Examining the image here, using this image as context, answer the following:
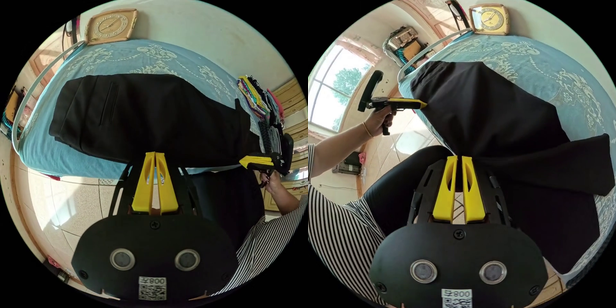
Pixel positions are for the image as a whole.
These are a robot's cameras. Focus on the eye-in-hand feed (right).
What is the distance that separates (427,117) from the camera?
0.369 meters

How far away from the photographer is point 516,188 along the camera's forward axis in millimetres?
204

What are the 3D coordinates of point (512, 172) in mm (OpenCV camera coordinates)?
(126, 44, 218)

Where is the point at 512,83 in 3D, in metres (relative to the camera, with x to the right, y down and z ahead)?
(0.166, -0.232, 0.245)

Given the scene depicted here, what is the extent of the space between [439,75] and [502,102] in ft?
1.218

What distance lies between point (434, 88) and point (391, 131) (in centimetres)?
200.4

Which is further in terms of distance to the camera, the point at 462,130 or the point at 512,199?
the point at 462,130

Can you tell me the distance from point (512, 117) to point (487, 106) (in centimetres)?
8.6

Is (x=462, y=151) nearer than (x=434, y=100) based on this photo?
Yes

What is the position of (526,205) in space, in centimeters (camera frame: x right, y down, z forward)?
(16.0, 12.4, 18.3)

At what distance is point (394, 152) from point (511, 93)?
6.305ft

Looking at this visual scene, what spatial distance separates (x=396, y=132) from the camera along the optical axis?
5.454 ft

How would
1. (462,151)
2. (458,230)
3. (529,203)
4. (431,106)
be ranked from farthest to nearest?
(431,106) → (462,151) → (529,203) → (458,230)

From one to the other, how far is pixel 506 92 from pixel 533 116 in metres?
0.120

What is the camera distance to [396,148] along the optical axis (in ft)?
5.035

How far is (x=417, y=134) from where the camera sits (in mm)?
1386

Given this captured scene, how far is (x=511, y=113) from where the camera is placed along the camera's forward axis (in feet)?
0.822

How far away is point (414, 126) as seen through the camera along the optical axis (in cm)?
146.4

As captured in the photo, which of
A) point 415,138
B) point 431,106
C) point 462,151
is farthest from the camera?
point 415,138

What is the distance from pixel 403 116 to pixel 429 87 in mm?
1737

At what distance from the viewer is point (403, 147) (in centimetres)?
145.6

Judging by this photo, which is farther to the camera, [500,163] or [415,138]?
[415,138]

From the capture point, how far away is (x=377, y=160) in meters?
1.809
